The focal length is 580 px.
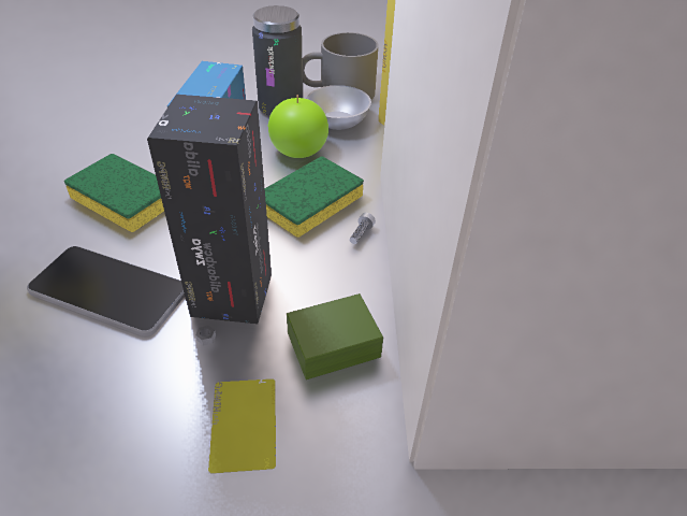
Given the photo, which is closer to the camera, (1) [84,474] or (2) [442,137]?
(2) [442,137]

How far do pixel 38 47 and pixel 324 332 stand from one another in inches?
32.36

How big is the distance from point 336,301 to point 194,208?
0.163 metres

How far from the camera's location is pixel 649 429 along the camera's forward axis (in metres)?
0.433

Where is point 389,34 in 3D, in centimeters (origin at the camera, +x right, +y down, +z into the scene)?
(6.0, -29.3, 76.2)

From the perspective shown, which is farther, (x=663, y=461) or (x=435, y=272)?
(x=663, y=461)

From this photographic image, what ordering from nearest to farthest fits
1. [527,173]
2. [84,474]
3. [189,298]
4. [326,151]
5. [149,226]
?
[527,173]
[84,474]
[189,298]
[149,226]
[326,151]

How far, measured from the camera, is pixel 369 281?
24.50 inches

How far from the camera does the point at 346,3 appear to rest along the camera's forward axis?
1.189 meters

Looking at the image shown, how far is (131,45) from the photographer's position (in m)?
1.021

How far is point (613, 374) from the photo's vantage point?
38.3cm

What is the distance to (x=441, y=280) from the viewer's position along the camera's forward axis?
1.144 ft

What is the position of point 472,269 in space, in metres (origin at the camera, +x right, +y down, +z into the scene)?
(0.070, 0.006, 0.312)

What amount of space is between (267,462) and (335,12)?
948 mm

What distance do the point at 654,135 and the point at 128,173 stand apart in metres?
0.602

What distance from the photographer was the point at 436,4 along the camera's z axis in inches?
14.76

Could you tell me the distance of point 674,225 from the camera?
292 mm
